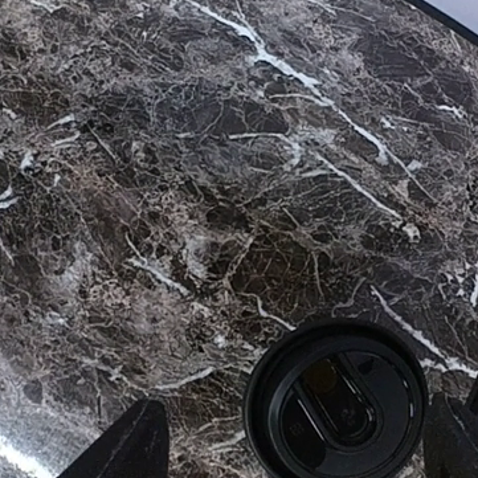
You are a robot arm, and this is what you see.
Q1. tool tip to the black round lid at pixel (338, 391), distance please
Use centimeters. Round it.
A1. 10 centimetres.

